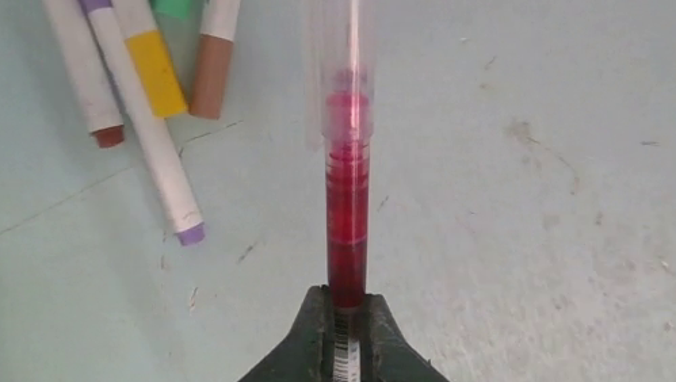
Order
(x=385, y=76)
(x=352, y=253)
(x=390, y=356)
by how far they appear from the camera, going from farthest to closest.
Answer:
(x=385, y=76) → (x=352, y=253) → (x=390, y=356)

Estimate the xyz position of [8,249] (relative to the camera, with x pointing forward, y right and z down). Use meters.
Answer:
(0.240, -0.134, 0.024)

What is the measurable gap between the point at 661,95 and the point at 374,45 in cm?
12.1

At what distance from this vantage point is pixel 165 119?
0.23 metres

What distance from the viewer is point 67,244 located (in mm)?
240

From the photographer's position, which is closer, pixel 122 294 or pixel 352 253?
pixel 352 253

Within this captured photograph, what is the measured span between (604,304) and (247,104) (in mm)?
177

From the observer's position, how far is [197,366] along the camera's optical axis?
0.821 feet

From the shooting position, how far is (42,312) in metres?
0.24

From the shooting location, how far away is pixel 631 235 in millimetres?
246

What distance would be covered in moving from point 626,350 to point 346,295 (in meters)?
0.19

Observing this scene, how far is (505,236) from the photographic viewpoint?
245mm

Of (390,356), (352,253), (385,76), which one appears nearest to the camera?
(390,356)

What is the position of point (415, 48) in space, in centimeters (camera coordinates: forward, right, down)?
(23.2, 3.0, -5.6)

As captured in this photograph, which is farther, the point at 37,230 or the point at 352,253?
the point at 37,230

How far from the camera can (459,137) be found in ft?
0.78

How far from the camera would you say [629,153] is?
241 mm

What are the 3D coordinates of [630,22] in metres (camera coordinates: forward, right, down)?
(0.232, 0.117, -0.067)

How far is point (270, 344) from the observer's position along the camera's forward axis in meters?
0.25

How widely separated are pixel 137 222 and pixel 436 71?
13.5 cm

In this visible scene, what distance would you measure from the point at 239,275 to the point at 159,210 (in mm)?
42

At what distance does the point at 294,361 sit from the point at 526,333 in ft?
0.61
